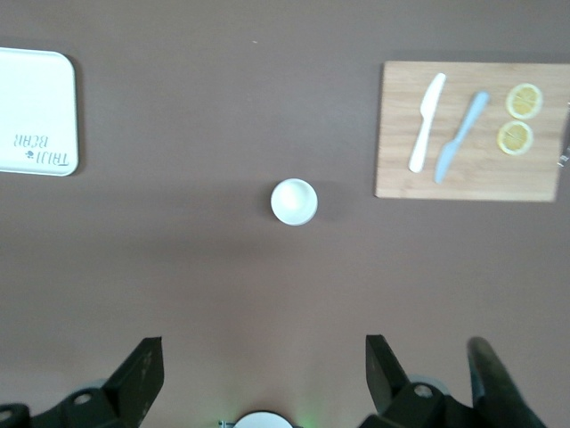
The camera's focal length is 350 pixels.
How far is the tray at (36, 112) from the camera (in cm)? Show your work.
Actual size ≈ 22.1 cm
Edges: (39, 51), (39, 174)
Size in the image = 174 - 51 = 123 px
Depth = focal length * actual size / size in the image = 350 * 22.1 / 123 = 62.9 cm
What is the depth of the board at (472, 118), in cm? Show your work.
Actual size ≈ 24.1 cm
Edges: (471, 199), (474, 63)
Size in the image = sqrt((474 - 471)^2 + (199 - 63)^2) = 136 px
Depth = focal length * actual size / size in the image = 350 * 24.1 / 136 = 62.0 cm
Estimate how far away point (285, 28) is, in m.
0.602
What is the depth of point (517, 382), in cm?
72.4
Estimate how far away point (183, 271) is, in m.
0.692
